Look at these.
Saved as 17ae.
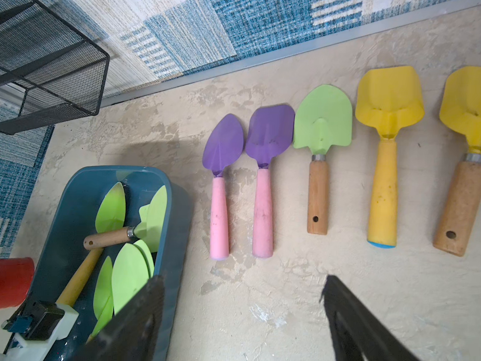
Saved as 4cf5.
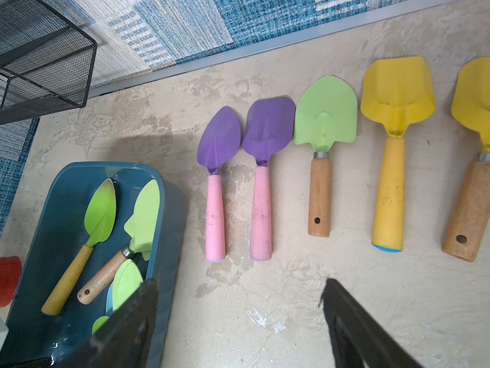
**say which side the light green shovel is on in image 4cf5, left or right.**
right

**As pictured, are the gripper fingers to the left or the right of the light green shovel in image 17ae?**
left

